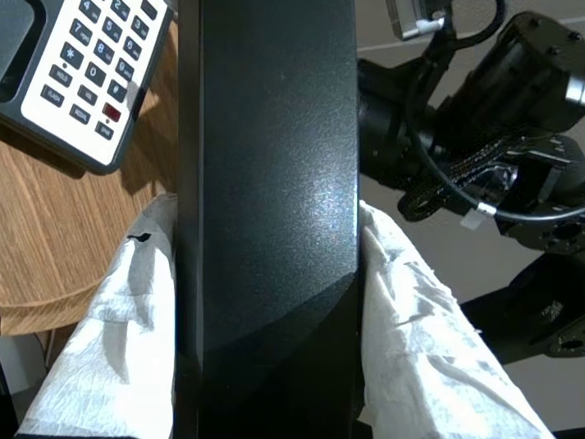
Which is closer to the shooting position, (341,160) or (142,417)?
(142,417)

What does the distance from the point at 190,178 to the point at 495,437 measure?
57mm

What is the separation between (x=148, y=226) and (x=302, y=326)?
0.105 feet

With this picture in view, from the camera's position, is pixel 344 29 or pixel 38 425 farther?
pixel 344 29

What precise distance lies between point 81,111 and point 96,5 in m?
0.062

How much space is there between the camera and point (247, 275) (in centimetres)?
9.0

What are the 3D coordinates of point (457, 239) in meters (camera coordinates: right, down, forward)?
(0.270, 0.034, 0.939)

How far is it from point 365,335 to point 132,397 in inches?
1.68

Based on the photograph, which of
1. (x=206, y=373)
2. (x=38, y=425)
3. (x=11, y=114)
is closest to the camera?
(x=38, y=425)

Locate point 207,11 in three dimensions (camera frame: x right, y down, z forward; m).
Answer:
(-0.014, -0.035, 0.089)

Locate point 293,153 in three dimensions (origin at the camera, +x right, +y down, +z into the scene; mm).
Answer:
(0, -11, 92)

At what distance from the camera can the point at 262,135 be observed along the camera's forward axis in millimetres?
91

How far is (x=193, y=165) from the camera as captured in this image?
8.8cm

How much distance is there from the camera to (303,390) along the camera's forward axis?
92 millimetres

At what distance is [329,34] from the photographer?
9.4 centimetres

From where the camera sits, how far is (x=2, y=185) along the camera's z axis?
0.968ft

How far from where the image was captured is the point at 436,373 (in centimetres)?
7.3

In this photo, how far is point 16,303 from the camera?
0.996ft

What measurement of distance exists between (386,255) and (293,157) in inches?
0.90

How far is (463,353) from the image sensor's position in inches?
3.00

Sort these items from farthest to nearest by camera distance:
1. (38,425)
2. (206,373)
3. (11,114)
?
1. (11,114)
2. (206,373)
3. (38,425)

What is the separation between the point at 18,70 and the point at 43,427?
0.260m

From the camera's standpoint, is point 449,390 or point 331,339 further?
point 331,339
